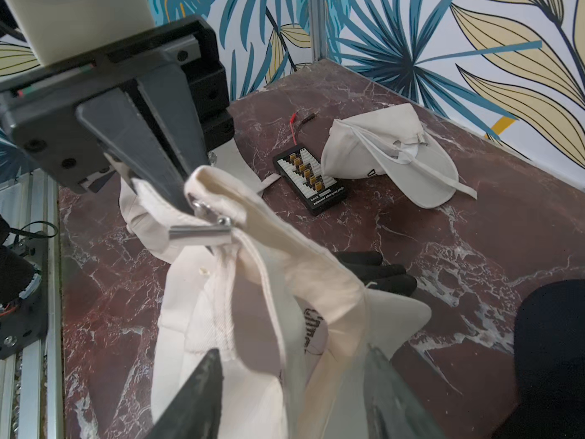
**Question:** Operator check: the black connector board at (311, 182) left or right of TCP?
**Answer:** right

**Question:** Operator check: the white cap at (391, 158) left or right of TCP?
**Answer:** right

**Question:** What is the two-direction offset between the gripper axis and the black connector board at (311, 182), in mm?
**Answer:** right by 30 mm; down by 96 mm

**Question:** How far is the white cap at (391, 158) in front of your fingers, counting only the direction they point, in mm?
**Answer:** about 331 mm

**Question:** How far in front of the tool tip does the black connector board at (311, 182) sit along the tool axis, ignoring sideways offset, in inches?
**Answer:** about 14.6 in

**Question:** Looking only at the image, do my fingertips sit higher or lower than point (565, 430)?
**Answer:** higher

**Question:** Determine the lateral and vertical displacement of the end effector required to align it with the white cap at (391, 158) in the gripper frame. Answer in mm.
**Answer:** right by 143 mm; down by 44 mm

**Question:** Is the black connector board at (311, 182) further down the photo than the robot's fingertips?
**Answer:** no

